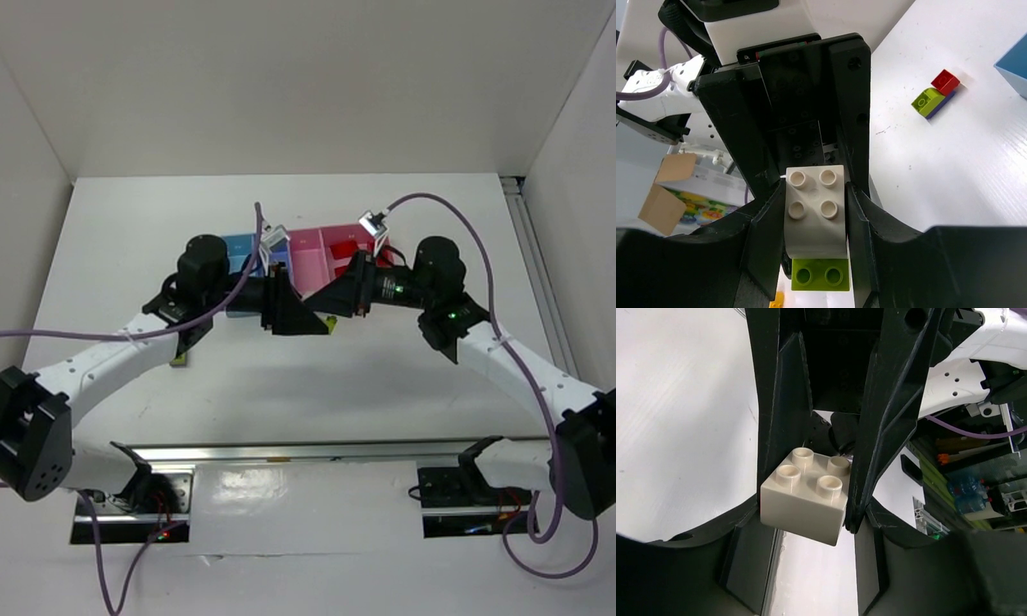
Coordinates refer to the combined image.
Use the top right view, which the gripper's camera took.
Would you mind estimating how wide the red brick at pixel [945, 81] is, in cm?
4 centimetres
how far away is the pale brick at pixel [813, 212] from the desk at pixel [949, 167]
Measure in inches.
13 inches
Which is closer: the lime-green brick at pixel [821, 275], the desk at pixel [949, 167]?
the lime-green brick
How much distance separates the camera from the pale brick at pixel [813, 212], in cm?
13 centimetres
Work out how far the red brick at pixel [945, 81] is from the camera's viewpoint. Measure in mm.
414 millimetres
